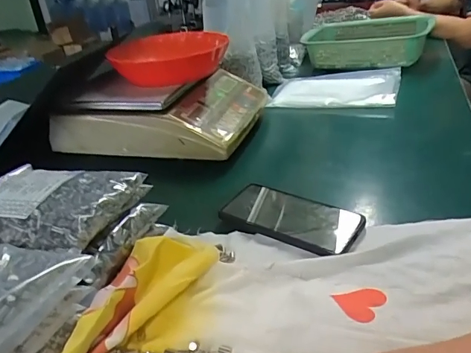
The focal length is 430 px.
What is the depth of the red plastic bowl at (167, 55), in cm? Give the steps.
Edge pixels: (105, 57), (229, 40)
Physical span ≈ 22.4 cm
Span in the image = √((229 − 105)² + (57 − 40)²) = 125 px
Depth = focal length × physical span / span in the image = 430 × 22.4 / 125 = 77.1 cm
